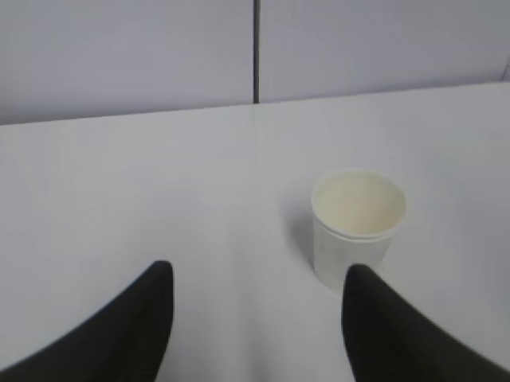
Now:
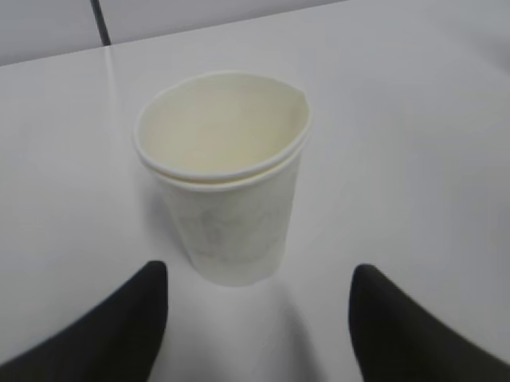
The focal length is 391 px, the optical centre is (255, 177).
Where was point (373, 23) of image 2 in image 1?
[458, 104]
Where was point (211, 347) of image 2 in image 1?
[322, 320]
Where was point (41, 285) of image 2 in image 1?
[225, 266]
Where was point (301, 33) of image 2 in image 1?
[396, 106]
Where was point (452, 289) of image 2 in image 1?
[473, 318]
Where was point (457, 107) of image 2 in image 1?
out of view
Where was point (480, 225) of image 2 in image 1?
[504, 282]
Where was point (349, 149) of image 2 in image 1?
[421, 212]
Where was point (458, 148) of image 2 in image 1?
[503, 225]
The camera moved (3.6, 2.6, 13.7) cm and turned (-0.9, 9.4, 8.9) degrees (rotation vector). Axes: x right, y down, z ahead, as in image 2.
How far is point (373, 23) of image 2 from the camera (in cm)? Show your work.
Match in image 1: (458, 104)
Lens distortion: small
With the camera's turn undone = (458, 104) rotated by (0.9, -9.4, -8.9) degrees = (370, 79)
Parallax in y = 79 - 23 = 56 px
Pixels from centre = 79 - 177 = -98 px
Depth = (focal length * move down - pixels from centre * move ahead) / parallax = (391 * 2.6 - (-98) * 13.7) / 56 = (1016.6 - (-1342.6)) / 56 = 2359.2 / 56 = 42.1 cm
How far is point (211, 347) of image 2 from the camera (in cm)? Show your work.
Match in image 1: (322, 320)
Lens distortion: small
With the camera's turn undone = (322, 320) rotated by (0.9, -9.4, -8.9) degrees = (278, 304)
Parallax in x = 278 - 211 = 67 px
Pixels from centre = 278 - 255 = 23 px
Depth = (focal length * move right - pixels from centre * move ahead) / parallax = (391 * 3.6 - 23 * 13.7) / 67 = (1407.6 - 315.1) / 67 = 1092.5 / 67 = 16.3 cm
